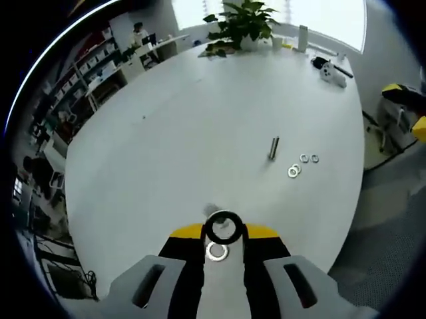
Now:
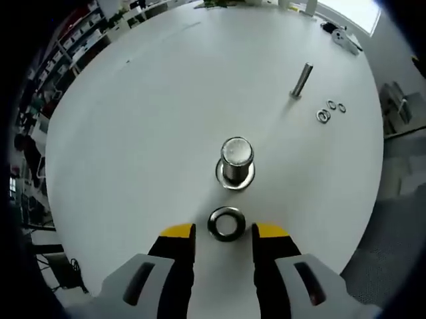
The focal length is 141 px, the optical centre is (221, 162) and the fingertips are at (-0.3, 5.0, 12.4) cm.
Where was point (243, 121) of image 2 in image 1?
[228, 184]
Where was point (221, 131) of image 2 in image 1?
[211, 191]
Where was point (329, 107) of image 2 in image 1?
[301, 161]
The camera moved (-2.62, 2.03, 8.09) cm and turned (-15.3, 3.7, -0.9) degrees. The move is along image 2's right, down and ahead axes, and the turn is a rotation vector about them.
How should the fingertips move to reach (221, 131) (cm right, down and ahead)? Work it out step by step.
Match in image 1: (211, 191)
Lens distortion: small
Without the rotation = (211, 191) rotated by (15.3, -3.7, 0.9) degrees = (202, 153)
Parallax in y = 153 - 131 = 22 px
Pixels from centre = 153 - 162 = -9 px
Depth = (focal length · move down - pixels from centre · move ahead) / parallax = (141 · 2.03 - (-9) · 8.09) / 22 = (286.23 - (-72.81)) / 22 = 359.04 / 22 = 16.3 cm
Right of the camera = (x - centre x) · depth / focal length = (221 - 221) · 16.3 / 141 = 0.0 cm
Down from the camera = (y - centre y) · depth / focal length = (131 - 162) · 16.3 / 141 = -3.6 cm
From the fingertips = (right, down, depth) - fingertips = (0.0, -3.6, 16.3) - (-0.3, 5.0, 12.4) = (0.3, -8.6, 3.9) cm
Is that point where the fingertips would close? no
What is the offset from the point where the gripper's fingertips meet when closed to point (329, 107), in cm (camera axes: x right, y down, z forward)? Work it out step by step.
Match in image 1: (301, 161)
Lens distortion: too large to triangulate
Depth by eye ≈ 15.6 cm
Right of the camera ≈ 16.3 cm
Down from the camera ≈ -8.4 cm
From the fingertips = (right, down, depth) - fingertips = (16.3, -8.4, 15.6) - (-0.3, 5.0, 12.4) = (16.6, -13.4, 3.2) cm
Is that point where the fingertips would close? no
